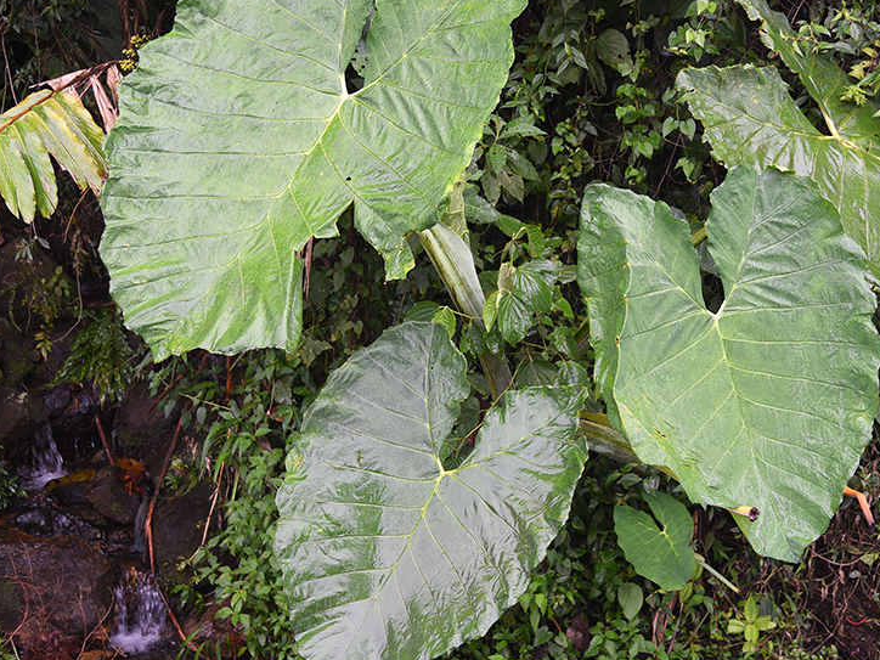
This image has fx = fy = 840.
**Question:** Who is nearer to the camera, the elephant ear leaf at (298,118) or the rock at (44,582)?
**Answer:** elephant ear leaf

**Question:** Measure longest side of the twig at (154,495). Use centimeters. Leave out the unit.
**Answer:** 48

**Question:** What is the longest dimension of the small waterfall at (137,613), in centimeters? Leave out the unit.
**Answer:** 23

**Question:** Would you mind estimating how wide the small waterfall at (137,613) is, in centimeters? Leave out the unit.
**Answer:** 14

